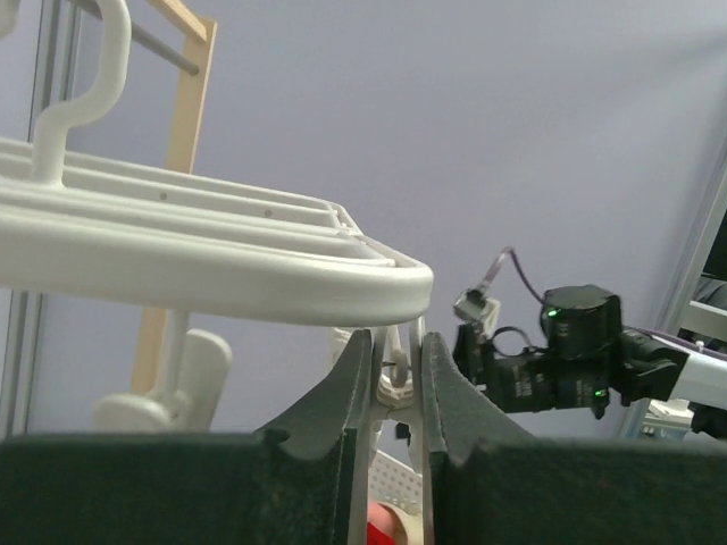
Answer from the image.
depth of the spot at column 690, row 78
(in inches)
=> 30.6in.
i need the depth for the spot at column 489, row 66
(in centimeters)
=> 73.2cm.
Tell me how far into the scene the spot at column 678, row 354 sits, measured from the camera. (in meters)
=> 0.473m.
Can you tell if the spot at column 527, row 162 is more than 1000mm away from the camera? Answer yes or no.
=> No.
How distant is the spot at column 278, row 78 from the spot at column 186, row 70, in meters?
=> 0.280m.
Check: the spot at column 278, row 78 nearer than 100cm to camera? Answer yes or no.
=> Yes.
